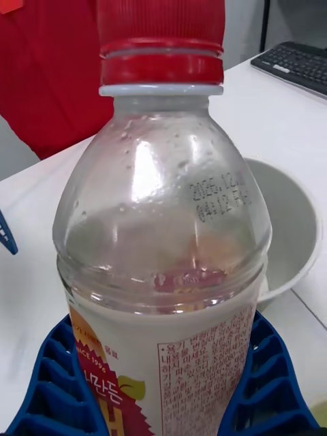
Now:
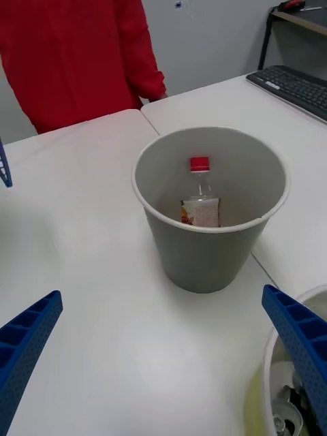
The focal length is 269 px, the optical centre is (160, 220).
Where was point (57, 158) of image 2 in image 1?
[63, 186]
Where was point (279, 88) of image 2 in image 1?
[289, 71]
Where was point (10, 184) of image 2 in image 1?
[16, 251]
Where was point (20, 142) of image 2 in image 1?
[24, 172]
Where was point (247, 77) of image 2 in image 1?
[251, 62]
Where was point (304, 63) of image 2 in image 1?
[313, 24]
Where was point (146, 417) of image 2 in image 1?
out of view
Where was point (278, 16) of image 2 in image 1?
out of view
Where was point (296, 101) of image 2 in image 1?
[309, 85]
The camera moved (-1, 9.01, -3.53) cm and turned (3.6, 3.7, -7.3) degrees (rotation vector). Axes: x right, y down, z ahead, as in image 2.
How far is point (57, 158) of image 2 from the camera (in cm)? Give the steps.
Match in image 1: (63, 186)
Lens distortion: small
Without the rotation = (63, 186) rotated by (-3.6, -3.7, 7.3) degrees = (48, 189)
Disparity in y = 189 - 158 = 31 px
Pixels from centre = 189 - 220 = -31 px
Depth = (focal length * move down - pixels from centre * move ahead) / disparity = (269 * 9.01 - (-31) * (-3.53)) / 31 = (2423.69 - 109.43) / 31 = 2314.26 / 31 = 74.7 cm
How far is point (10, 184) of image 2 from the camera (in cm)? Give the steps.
Match in image 1: (16, 251)
Lens distortion: small
Without the rotation = (16, 251) rotated by (-3.6, -3.7, 7.3) degrees = (-12, 249)
Disparity in y = 249 - 184 = 65 px
Pixels from centre = 249 - 220 = 29 px
Depth = (focal length * move down - pixels from centre * move ahead) / disparity = (269 * 9.01 - 29 * (-3.53)) / 65 = (2423.69 - (-102.37)) / 65 = 2526.06 / 65 = 38.9 cm
